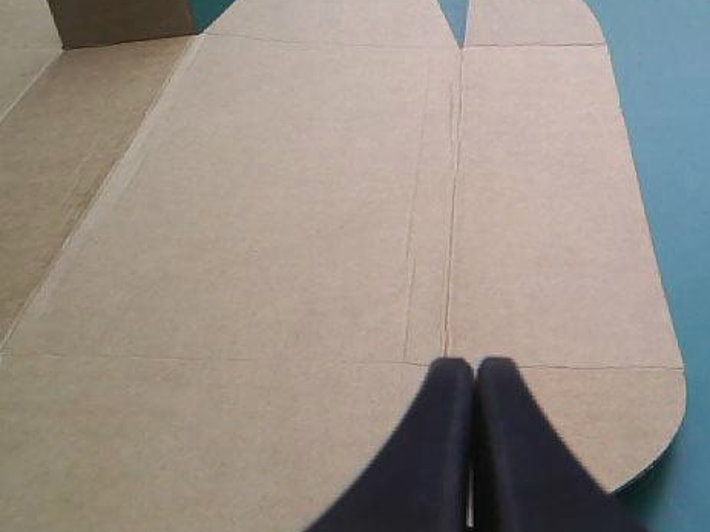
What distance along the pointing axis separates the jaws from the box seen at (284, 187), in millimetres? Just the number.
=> 234
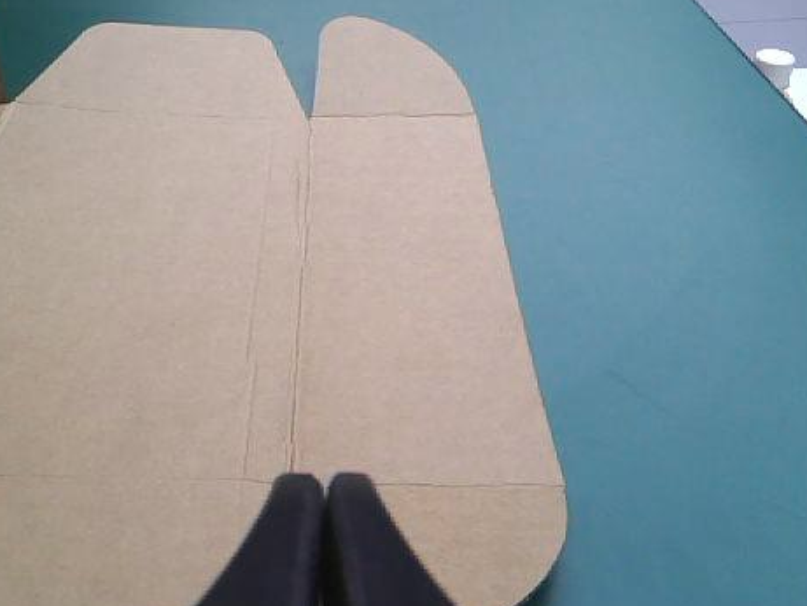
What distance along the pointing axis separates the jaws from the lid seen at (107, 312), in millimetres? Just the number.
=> 256
